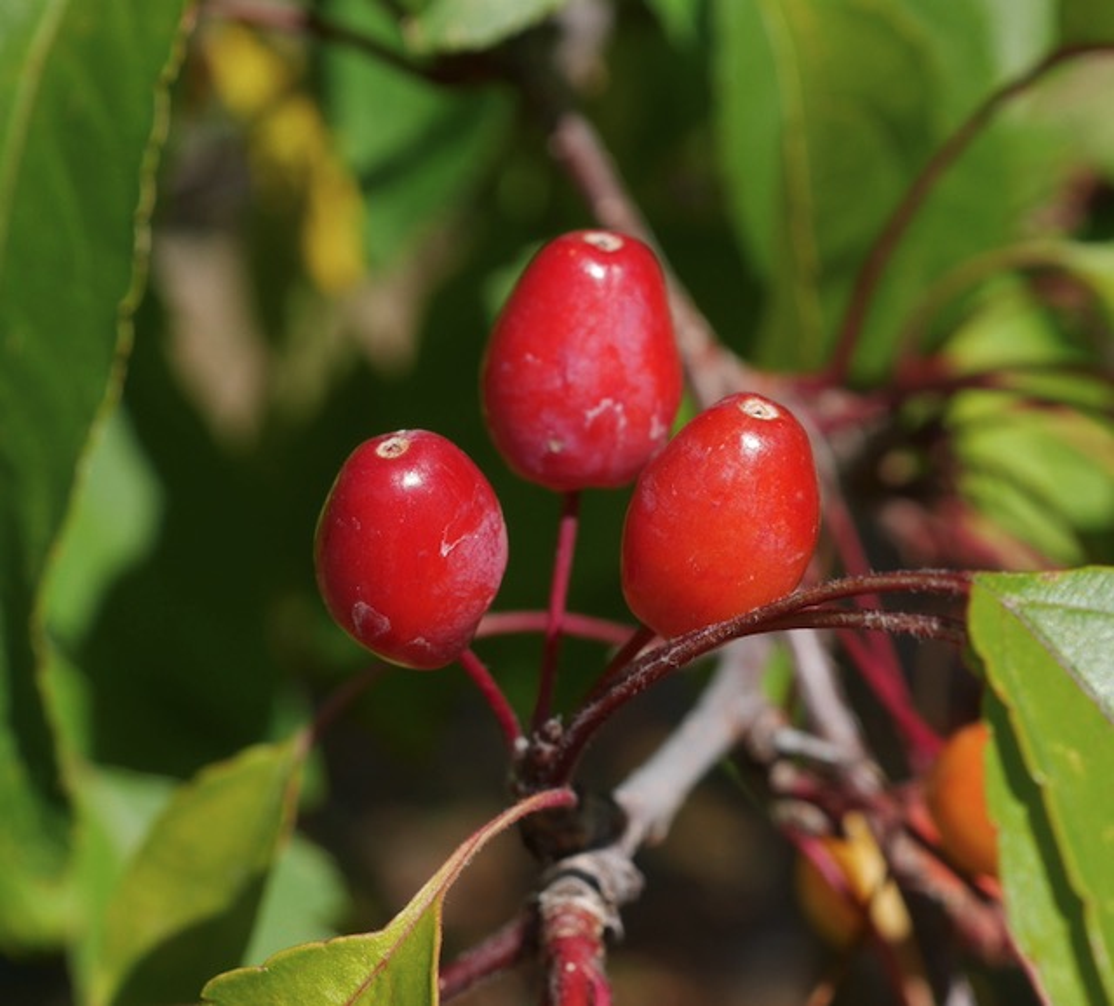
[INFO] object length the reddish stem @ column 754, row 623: 2.5 cm
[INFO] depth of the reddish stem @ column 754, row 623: 12.2 cm
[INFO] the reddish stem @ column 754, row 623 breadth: 0.1 cm
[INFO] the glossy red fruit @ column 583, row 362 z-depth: 13.6 cm
